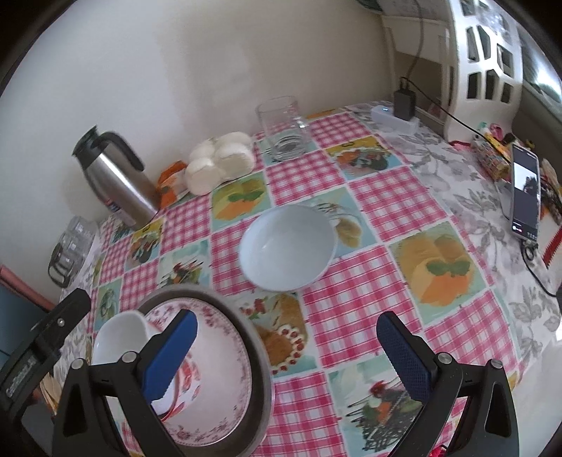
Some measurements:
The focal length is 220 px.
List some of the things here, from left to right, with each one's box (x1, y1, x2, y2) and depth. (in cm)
white cup: [92, 310, 179, 420]; 17.4 cm
round metal tray: [138, 284, 274, 457]; 14.9 cm
pink floral plate: [146, 298, 251, 446]; 21.7 cm
white bowl: [239, 205, 337, 291]; 27.3 cm
clear glass mug: [256, 96, 311, 161]; 36.8 cm
white power strip: [371, 105, 420, 135]; 38.7 cm
black power adapter: [393, 81, 416, 121]; 31.4 cm

